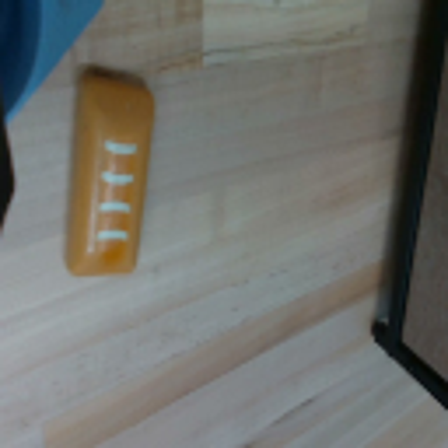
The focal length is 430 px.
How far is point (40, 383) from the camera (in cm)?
34.5
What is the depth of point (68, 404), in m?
0.36
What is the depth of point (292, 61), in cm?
39.1
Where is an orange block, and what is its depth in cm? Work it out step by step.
Pixel: (110, 169)
Opposite edges: (70, 170), (144, 175)
Size in the image = √((144 − 70)² + (175 − 170)²) = 74 px
Physical size ≈ 5.2 cm
Depth = focal length × physical size ÷ size in the image = 430 × 5.2 ÷ 74 = 30.2 cm
